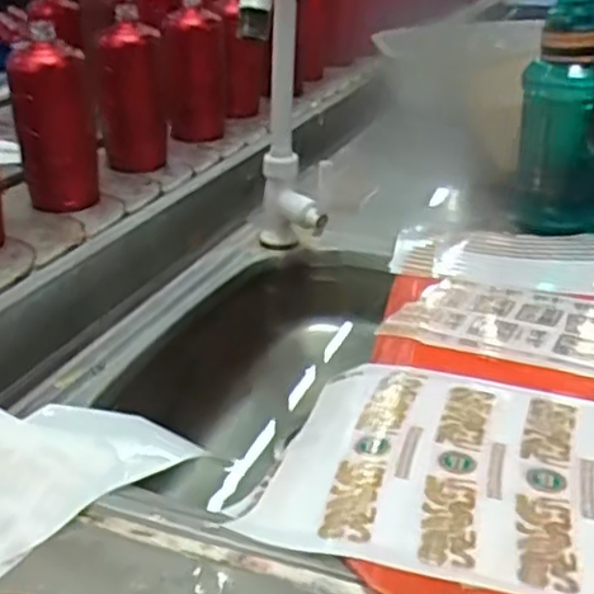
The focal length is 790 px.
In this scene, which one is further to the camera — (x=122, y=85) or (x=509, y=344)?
(x=122, y=85)

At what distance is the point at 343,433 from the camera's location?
0.507 m

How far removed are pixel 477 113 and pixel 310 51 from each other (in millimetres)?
342

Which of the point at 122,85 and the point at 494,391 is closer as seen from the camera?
the point at 494,391

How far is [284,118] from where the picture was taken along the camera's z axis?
75.4 cm

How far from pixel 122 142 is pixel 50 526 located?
0.596 meters

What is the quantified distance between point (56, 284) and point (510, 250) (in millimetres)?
434

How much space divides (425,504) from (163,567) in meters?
0.147

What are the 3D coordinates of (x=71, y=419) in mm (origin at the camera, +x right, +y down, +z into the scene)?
(-149, 81, 513)

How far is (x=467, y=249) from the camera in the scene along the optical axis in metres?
0.791

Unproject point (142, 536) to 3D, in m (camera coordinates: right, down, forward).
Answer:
(-0.086, 0.134, 0.433)

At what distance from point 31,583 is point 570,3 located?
0.676m

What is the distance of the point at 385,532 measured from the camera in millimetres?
414

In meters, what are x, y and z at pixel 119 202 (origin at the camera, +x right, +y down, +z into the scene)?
(-0.193, -0.103, 0.852)

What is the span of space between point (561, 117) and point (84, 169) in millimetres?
493

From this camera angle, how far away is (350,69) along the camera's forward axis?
154.9 centimetres

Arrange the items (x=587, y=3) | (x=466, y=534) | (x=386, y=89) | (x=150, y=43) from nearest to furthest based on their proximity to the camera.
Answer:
(x=466, y=534), (x=587, y=3), (x=150, y=43), (x=386, y=89)

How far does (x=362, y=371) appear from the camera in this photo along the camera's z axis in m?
0.574

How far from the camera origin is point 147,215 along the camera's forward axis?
2.498 feet

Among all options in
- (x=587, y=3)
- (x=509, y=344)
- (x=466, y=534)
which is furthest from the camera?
(x=587, y=3)

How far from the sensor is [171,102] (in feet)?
3.398

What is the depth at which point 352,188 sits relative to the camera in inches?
45.60

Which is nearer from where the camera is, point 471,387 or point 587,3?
point 471,387
